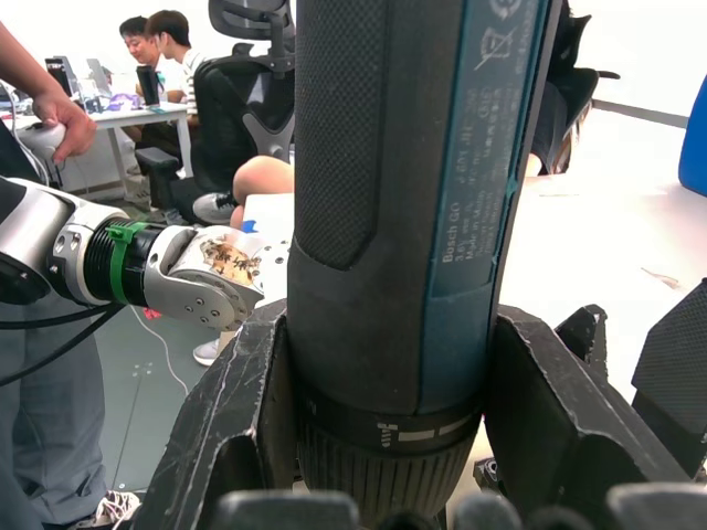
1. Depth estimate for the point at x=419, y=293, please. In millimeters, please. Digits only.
60
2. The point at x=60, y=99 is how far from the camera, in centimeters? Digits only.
67.5
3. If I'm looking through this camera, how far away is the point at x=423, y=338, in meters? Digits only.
0.063
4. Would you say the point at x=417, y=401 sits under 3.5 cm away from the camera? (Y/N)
N
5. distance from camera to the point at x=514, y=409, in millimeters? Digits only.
70
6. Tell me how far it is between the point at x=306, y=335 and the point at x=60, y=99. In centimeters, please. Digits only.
80.5
